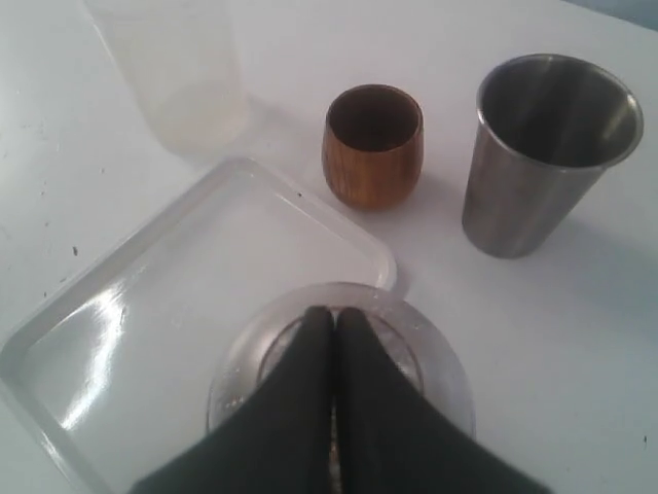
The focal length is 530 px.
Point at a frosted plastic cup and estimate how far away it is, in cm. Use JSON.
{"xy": [176, 77], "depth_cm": 38.6}
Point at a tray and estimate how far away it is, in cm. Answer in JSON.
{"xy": [186, 298], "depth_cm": 36.7}
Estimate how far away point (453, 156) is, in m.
0.439
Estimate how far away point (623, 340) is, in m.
0.347
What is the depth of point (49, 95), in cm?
49.0
